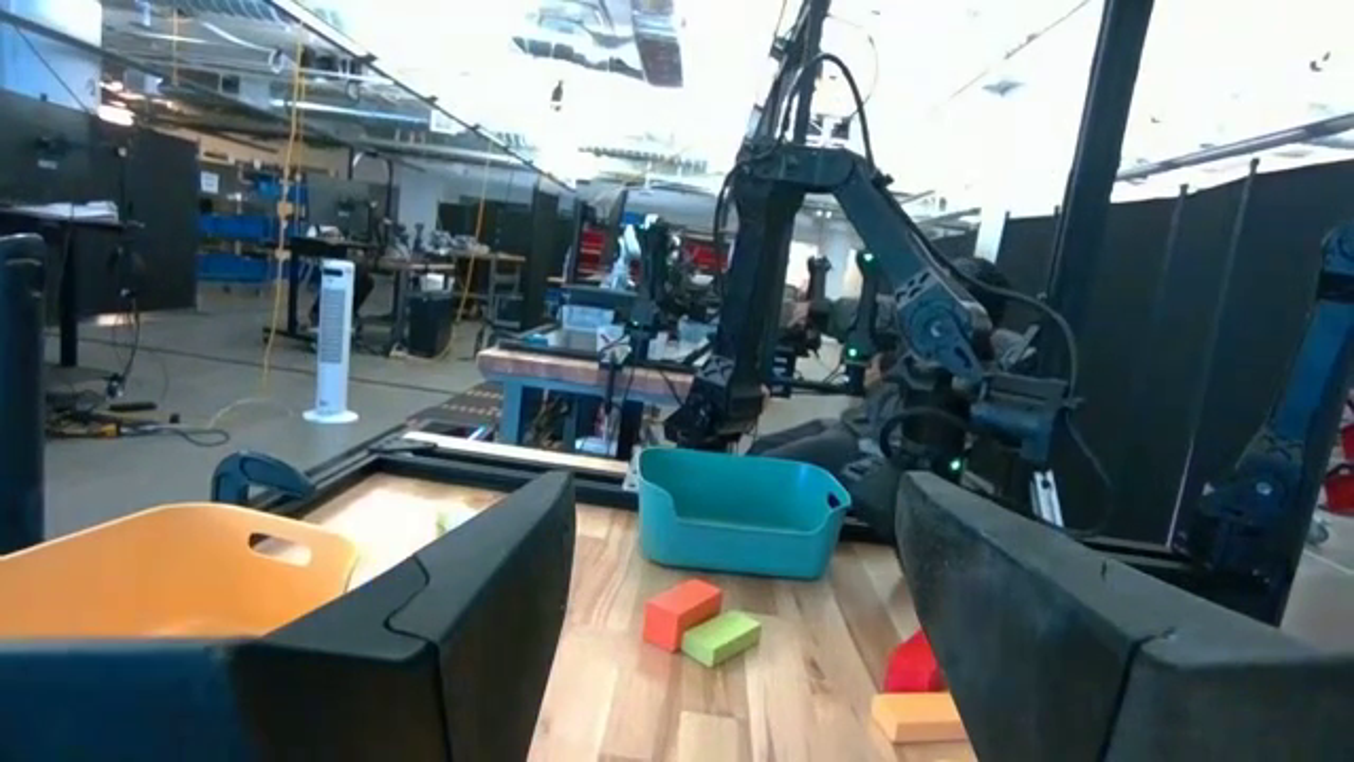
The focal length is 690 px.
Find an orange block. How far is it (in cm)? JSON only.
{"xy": [688, 602], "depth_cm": 51.0}
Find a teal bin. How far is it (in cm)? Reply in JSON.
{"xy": [745, 536], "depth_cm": 61.1}
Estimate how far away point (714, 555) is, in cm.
61.8
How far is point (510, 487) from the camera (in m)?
0.773
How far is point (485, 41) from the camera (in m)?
4.625
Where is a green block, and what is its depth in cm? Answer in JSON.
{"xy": [726, 636], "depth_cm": 49.7}
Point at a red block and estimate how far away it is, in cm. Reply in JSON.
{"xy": [915, 676], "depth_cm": 46.3}
